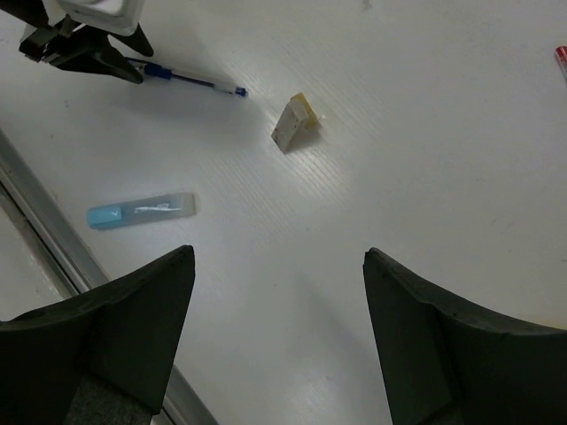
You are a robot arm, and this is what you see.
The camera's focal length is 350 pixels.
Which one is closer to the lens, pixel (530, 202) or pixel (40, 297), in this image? pixel (530, 202)
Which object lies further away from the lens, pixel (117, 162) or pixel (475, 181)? pixel (117, 162)
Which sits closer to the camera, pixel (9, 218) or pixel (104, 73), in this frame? pixel (104, 73)
